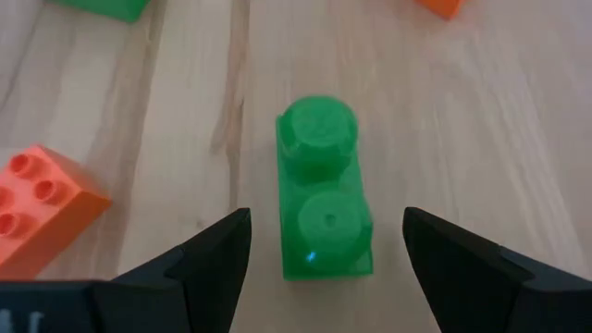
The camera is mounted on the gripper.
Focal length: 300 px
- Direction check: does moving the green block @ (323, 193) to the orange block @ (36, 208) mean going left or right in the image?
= left
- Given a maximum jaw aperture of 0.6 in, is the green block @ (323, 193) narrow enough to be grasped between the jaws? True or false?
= false
